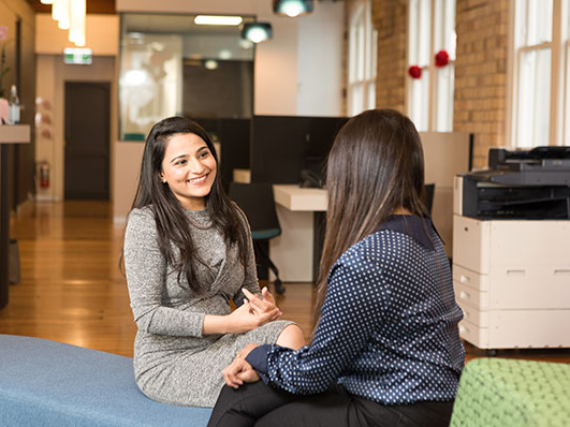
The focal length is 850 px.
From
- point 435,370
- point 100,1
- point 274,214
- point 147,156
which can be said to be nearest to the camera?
point 435,370

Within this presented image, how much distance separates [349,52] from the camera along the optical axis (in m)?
13.8

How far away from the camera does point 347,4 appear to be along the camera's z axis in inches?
546

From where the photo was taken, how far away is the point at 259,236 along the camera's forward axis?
21.9 feet

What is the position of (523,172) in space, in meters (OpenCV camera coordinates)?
(1.35, -0.23, 4.79)

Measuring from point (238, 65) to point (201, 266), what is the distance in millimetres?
10216

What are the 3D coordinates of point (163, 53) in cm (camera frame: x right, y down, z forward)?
(-177, -234, 1234)

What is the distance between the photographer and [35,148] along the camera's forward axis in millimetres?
15856

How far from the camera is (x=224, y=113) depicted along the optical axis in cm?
1249

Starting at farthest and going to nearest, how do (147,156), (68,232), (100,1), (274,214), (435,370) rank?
(100,1) > (68,232) > (274,214) > (147,156) > (435,370)

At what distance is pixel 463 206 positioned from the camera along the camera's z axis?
5129mm

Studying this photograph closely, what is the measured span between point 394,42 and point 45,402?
30.6 ft

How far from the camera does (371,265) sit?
5.90ft

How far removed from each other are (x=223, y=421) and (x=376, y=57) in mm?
10717

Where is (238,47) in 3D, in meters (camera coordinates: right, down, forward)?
(-0.68, -2.44, 12.45)

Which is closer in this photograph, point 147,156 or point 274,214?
point 147,156

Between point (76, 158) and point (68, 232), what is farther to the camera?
point (76, 158)

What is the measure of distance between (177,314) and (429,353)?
83cm

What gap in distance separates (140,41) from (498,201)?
8367 mm

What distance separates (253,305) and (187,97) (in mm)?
10326

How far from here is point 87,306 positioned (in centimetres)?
620

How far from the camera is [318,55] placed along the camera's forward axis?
1399cm

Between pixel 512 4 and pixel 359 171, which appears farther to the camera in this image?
pixel 512 4
